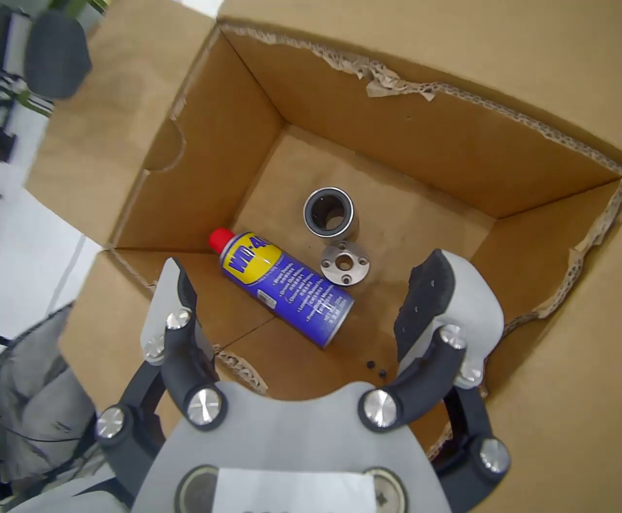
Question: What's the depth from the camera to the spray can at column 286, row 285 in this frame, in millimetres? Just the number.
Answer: 246

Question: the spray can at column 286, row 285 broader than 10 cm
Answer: no

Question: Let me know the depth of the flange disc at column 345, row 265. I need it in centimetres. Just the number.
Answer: 27.5

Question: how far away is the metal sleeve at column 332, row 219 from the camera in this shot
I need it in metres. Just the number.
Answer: 0.290

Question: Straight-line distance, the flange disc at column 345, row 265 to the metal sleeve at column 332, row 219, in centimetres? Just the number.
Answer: 6.0

